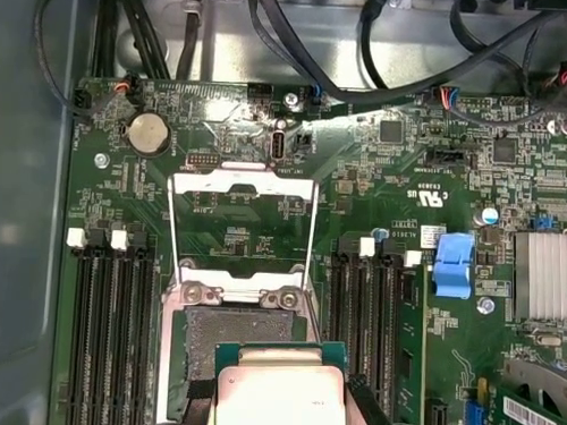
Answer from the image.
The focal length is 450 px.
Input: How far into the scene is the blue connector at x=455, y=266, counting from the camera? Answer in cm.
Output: 22 centimetres.
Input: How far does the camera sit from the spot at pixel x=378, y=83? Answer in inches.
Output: 9 inches.
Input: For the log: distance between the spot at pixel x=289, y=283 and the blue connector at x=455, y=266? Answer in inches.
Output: 3 inches.
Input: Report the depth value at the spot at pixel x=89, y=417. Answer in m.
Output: 0.21 metres.
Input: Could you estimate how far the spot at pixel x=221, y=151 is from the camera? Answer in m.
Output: 0.23 metres.
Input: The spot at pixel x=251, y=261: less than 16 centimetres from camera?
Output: No.
